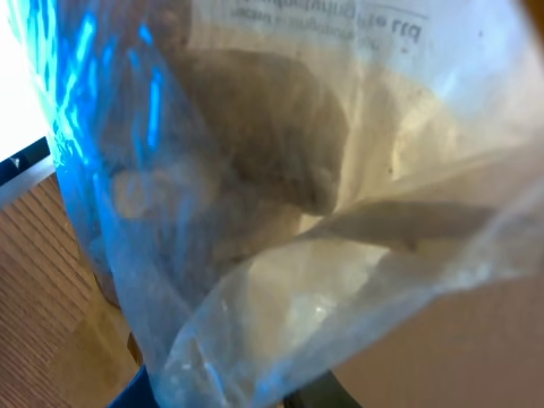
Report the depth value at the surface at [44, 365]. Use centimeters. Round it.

21

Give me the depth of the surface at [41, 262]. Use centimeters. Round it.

22

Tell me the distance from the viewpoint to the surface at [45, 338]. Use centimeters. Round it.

21

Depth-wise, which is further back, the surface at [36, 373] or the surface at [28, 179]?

surface at [36, 373]

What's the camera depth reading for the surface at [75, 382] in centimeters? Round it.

23

